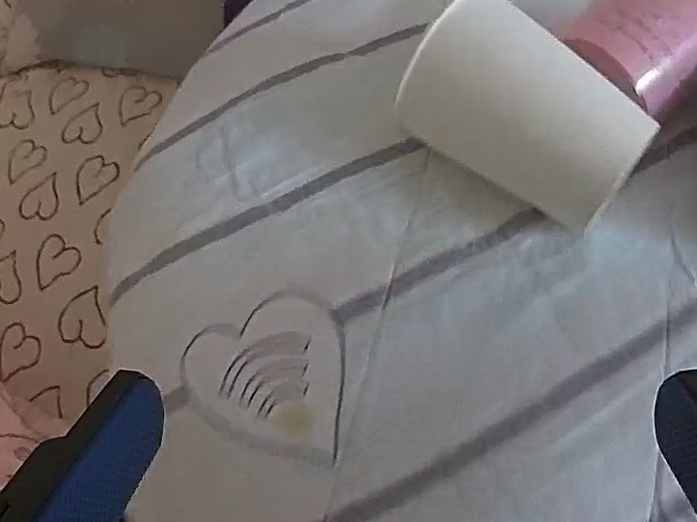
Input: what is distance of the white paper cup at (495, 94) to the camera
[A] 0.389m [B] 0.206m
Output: [B] 0.206m
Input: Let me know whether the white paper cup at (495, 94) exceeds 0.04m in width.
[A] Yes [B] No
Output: [A] Yes
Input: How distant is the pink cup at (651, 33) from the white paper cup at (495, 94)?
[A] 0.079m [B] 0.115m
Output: [A] 0.079m
